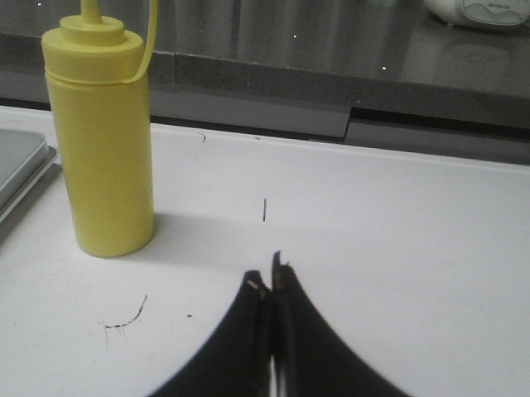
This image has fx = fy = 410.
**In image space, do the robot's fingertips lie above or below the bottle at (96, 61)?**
below

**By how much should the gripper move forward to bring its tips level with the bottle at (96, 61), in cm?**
15.0

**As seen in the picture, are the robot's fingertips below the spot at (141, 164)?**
yes

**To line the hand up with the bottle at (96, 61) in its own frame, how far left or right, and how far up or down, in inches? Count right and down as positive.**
[-4.0, -2.2]

